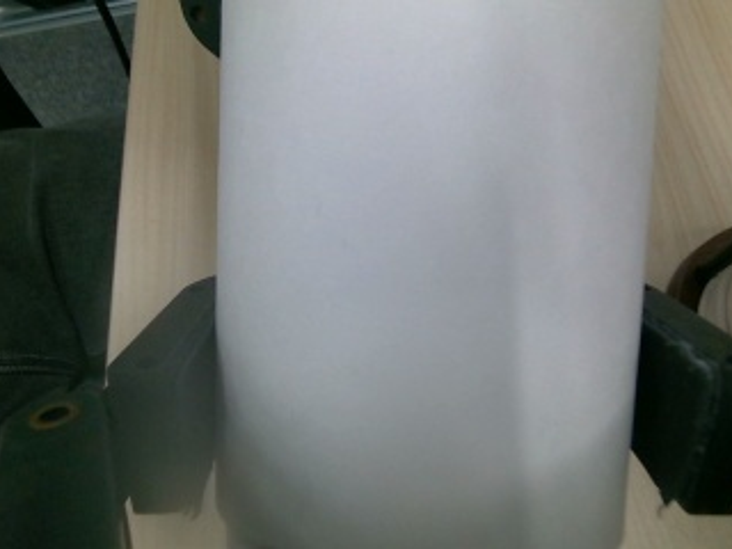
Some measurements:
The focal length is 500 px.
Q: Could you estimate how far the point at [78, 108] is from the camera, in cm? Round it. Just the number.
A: 112
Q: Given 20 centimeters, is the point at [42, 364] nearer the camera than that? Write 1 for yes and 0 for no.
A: 0
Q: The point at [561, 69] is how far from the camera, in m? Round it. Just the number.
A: 0.06
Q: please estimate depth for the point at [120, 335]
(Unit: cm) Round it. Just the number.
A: 23
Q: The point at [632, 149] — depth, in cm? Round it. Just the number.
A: 6
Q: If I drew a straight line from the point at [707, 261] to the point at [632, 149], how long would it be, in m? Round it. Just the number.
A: 0.18
